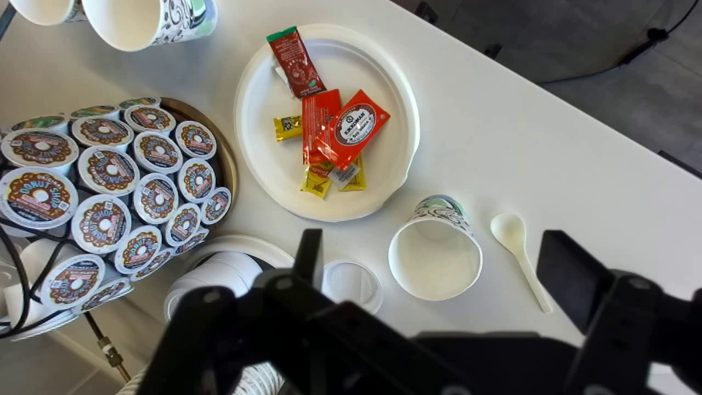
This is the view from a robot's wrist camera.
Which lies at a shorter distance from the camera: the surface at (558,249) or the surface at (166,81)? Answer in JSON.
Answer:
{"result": "surface at (558,249)"}
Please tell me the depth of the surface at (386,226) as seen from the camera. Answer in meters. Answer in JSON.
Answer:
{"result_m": 0.503}
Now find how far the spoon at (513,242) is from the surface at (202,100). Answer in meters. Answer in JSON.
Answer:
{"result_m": 0.418}
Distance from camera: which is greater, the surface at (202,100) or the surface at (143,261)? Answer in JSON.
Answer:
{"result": "surface at (202,100)"}
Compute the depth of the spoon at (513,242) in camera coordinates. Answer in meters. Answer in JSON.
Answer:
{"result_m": 0.463}
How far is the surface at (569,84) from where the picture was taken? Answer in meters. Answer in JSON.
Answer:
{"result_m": 1.170}
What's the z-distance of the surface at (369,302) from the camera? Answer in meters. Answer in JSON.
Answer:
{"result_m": 0.541}
